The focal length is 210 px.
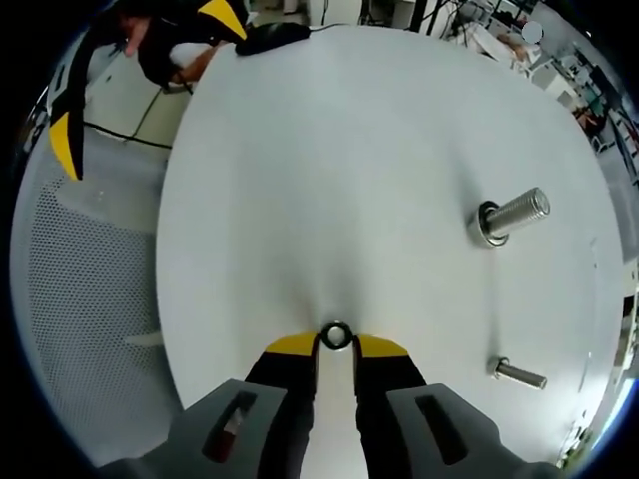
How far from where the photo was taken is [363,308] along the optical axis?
0.408 feet

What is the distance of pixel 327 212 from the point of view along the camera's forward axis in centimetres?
13.7

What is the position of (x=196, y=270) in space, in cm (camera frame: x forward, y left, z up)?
(13.0, 9.3, -1.9)

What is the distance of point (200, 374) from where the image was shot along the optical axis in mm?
115

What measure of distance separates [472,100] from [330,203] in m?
0.232

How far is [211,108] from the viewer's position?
164 mm

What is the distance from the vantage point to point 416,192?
0.140m

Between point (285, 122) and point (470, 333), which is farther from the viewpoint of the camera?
point (285, 122)

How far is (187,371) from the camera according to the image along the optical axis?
11.5cm

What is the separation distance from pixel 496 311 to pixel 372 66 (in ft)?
0.895

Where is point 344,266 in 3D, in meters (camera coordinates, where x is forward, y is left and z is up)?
(0.130, -0.011, -0.014)

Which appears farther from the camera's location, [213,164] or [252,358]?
[213,164]

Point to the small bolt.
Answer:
(519, 375)

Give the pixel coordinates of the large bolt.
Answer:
[512,215]

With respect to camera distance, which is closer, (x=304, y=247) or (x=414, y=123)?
(x=304, y=247)

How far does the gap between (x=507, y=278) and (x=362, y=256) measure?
0.416 feet

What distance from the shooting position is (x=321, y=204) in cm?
13.8

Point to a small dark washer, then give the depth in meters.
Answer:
(335, 335), 0.120 meters

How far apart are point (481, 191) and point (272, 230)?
0.170 meters

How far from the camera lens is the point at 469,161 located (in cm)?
14.7
